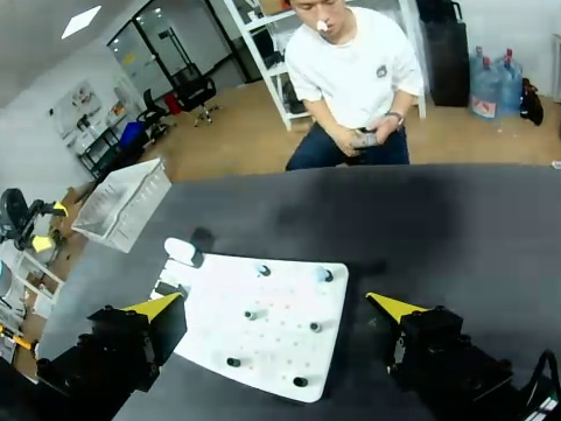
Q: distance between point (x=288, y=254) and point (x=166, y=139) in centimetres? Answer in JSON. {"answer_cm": 376.0}
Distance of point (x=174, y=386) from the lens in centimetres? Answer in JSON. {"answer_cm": 24.2}
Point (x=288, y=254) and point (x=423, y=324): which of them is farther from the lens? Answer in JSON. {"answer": "point (x=288, y=254)"}
